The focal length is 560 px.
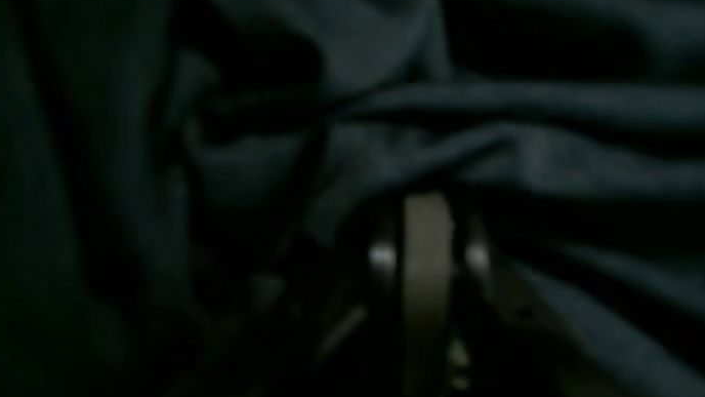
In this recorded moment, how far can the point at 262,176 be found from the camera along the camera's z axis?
118 mm

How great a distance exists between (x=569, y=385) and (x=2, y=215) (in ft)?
0.360

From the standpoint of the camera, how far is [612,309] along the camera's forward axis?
12.1cm

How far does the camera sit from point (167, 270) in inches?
4.45

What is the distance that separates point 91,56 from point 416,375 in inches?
3.62

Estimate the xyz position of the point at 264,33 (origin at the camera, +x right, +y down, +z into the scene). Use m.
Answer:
(-0.018, -0.035, 0.126)

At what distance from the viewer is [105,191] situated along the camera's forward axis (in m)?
0.116

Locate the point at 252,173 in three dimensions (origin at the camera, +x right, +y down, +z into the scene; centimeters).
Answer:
(-2.0, -0.5, 11.7)

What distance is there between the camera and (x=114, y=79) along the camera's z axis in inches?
4.78

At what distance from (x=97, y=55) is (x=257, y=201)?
0.044m

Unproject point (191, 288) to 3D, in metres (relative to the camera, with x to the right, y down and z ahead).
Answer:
(-0.031, 0.018, 0.113)

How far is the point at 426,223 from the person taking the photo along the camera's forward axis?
9.9 centimetres

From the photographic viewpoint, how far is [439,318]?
9.4 cm

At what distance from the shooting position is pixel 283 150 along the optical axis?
0.391 ft

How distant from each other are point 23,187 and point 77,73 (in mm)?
25

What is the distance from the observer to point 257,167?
118 mm
